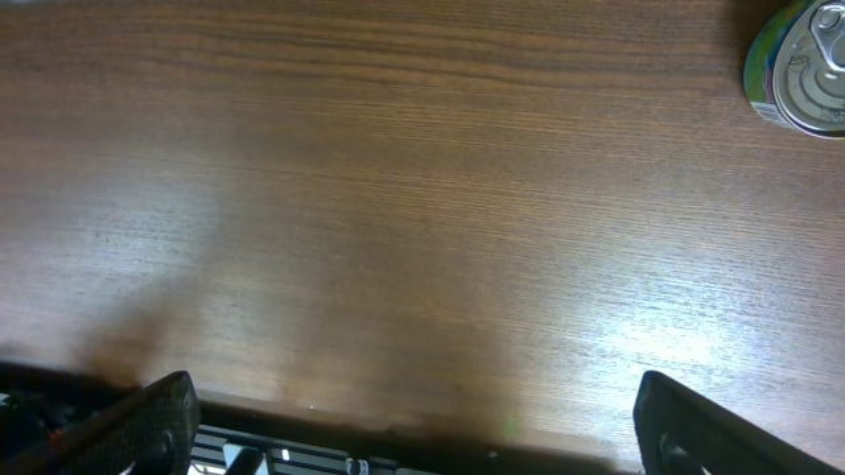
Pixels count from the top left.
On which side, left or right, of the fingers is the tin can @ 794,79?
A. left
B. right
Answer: B. right
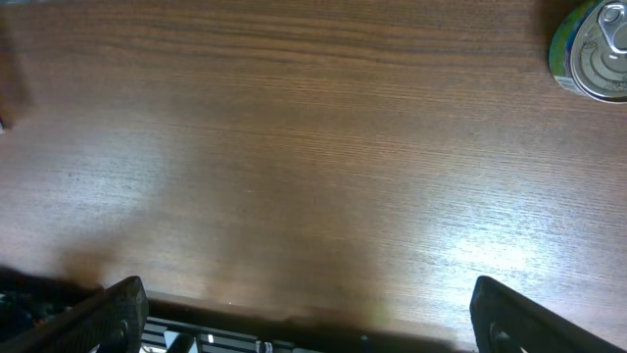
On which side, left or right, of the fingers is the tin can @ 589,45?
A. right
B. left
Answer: A. right
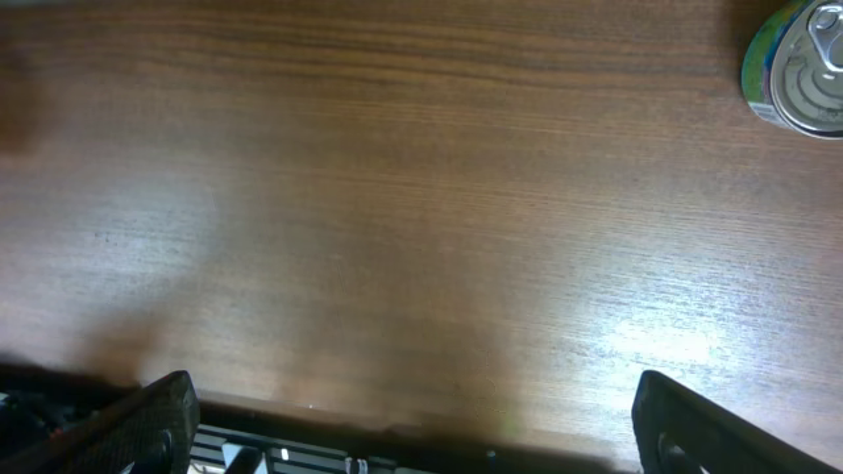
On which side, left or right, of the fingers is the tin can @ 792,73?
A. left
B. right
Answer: B. right
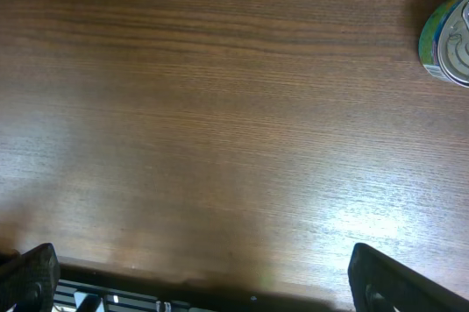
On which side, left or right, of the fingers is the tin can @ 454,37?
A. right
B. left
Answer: A. right
